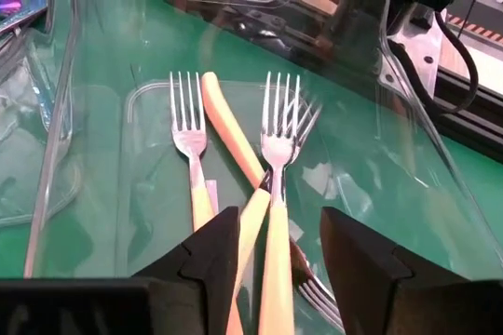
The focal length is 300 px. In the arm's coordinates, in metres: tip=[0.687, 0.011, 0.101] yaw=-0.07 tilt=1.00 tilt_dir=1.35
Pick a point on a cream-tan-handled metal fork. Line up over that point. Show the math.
Cream-tan-handled metal fork: pixel (277, 314)
Going straight down, the gripper lands at: (239, 276)
Gap right in the picture: about 0.014 m
Gap up in the picture: about -0.023 m
Picture right, in the arm's axes = (cos(yaw), sin(yaw)) = (cos(-0.07), sin(-0.07)) = (0.998, -0.070)
Picture up, in the arm's axes = (-sin(yaw), cos(yaw)) = (0.070, 0.998)
Move = gap right * picture right + gap up * picture up = 0.014 * (0.998, -0.070) + (-0.023) * (0.070, 0.998) = (0.012, -0.024) m
New position = tip + move = (0.687, 0.011) + (0.012, -0.024) = (0.699, -0.013) m
Length of the move = sqrt(0.012^2 + (-0.024)^2) = 0.027 m
Lined up before the move (within 0.02 m)? 0.027 >= 0.02, so no
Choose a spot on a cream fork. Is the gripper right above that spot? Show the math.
Cream fork: pixel (189, 138)
Going straight down, the gripper lands at: (239, 276)
Gap right in the picture: about -0.039 m
Gap up in the picture: about 0.095 m
Picture right, in the arm's axes = (cos(yaw), sin(yaw)) = (cos(-0.07), sin(-0.07)) = (0.998, -0.070)
Picture up, in the arm's axes = (-sin(yaw), cos(yaw)) = (0.070, 0.998)
Move = gap right * picture right + gap up * picture up = -0.039 * (0.998, -0.070) + 0.095 * (0.070, 0.998) = (-0.032, 0.098) m
New position = tip + move = (0.687, 0.011) + (-0.032, 0.098) = (0.655, 0.109) m
Length of the move = sqrt((-0.032)^2 + 0.098^2) = 0.103 m
Lined up (within 0.02 m)? 0.103 >= 0.02, so no
